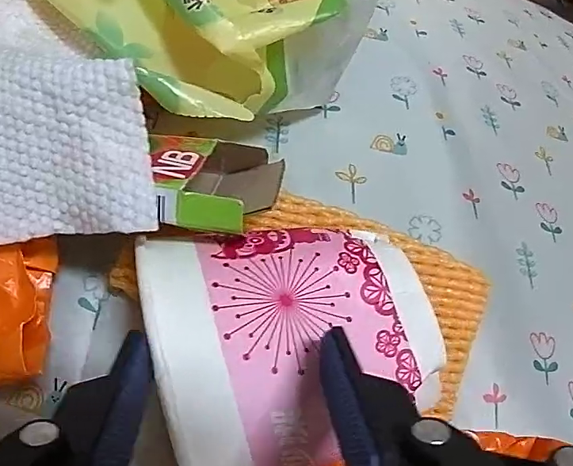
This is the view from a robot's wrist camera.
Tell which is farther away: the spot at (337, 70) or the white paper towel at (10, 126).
The spot at (337, 70) is farther.

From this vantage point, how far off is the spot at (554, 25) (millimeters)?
Somewhere near 384 millimeters.

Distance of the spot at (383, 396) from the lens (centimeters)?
Roughly 9.4 centimeters from the viewpoint.

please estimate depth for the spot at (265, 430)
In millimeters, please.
111 millimeters or so.

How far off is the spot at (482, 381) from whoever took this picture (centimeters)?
About 18.0 centimeters from the camera.

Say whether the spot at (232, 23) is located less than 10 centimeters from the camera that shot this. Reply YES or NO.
NO

